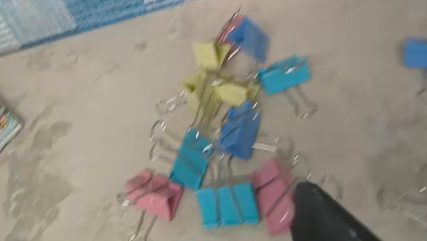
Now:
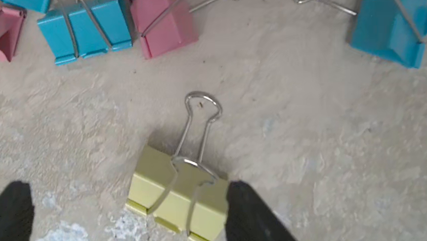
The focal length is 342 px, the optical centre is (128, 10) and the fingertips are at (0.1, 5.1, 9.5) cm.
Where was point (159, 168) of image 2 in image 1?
out of view
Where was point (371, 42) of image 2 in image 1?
out of view
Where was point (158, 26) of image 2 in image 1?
[277, 209]
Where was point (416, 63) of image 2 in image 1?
out of view
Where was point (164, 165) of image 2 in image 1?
out of view
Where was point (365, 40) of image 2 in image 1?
out of view
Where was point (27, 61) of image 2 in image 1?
[182, 223]
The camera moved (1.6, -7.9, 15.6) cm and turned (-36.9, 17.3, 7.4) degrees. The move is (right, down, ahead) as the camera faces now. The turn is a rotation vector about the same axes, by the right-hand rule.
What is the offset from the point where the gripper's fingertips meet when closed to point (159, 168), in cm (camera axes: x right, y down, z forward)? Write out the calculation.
Match in image 1: out of view, so can't triangulate
Estimated depth ≈ 18.5 cm
Right of the camera ≈ 1.7 cm
Down from the camera ≈ 8.0 cm
Offset = (right, down, depth) - fingertips = (1.7, 8.0, 18.5) - (0.1, 5.1, 9.5) = (1.6, 2.9, 9.0) cm
Between the fingers? no
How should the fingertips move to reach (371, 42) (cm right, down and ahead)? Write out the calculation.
Match in image 1: out of view, so can't triangulate
Estimated depth ≈ 17.7 cm
Right of the camera = (x - centre x) · depth / focal length = (371 - 128) · 17.7 / 342 = 12.6 cm
Down from the camera = (y - centre y) · depth / focal length = (42 - 10) · 17.7 / 342 = 1.7 cm
Offset = (right, down, depth) - fingertips = (12.6, 1.7, 17.7) - (0.1, 5.1, 9.5) = (12.5, -3.4, 8.2) cm
Between the fingers? no
